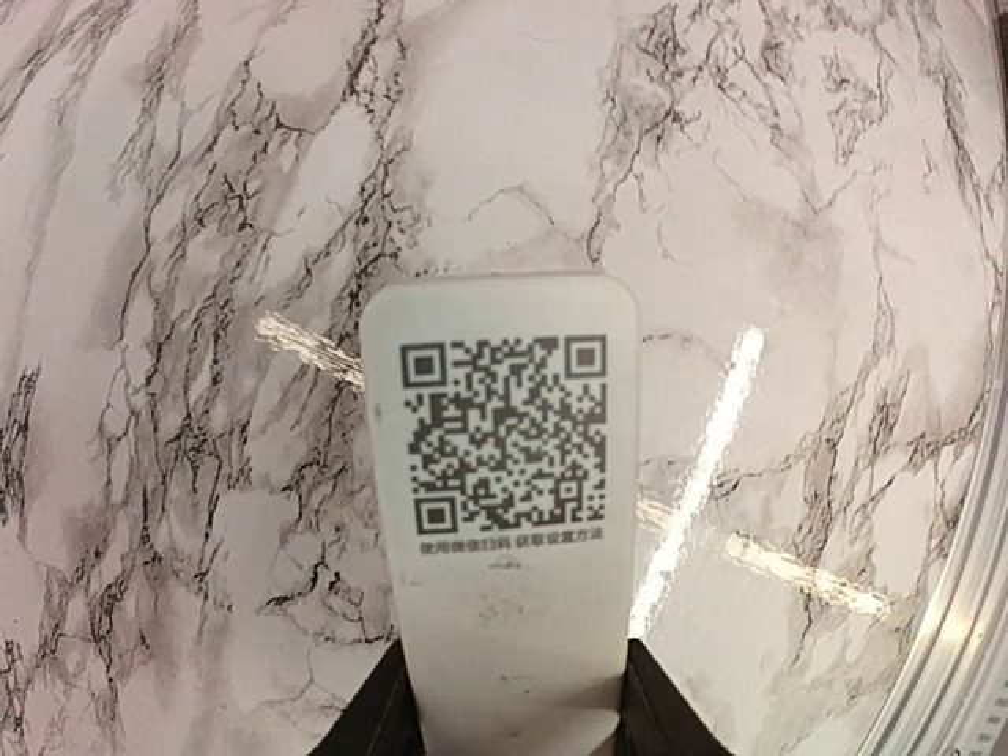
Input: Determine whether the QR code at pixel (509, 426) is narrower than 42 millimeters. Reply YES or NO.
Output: YES
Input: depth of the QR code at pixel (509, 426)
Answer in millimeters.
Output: 66 millimeters
